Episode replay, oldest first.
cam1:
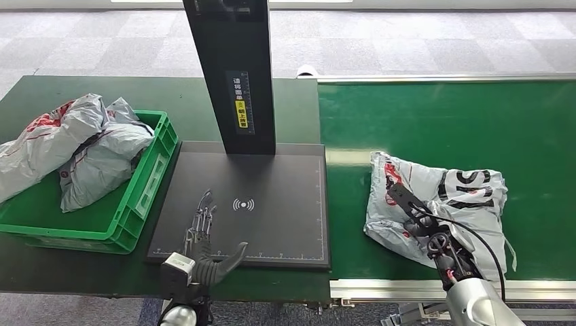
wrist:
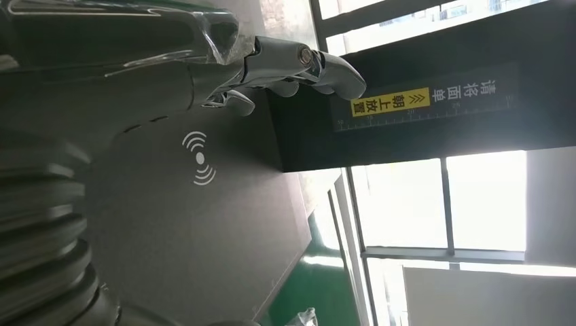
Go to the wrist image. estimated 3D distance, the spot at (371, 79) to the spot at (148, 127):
187 mm
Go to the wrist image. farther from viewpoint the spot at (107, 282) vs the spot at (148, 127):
the spot at (148, 127)
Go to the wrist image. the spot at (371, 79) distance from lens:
262 mm
